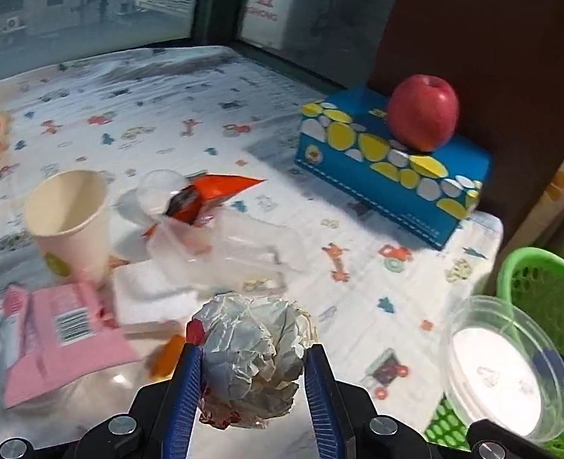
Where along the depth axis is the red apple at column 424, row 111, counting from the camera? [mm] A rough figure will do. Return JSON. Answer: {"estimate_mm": 356}
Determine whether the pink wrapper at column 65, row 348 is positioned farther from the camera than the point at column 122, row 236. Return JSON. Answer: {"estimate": false}
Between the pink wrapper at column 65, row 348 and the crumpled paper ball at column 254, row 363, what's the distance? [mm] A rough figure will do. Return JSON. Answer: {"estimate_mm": 117}
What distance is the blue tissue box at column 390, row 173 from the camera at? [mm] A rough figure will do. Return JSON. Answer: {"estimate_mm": 393}
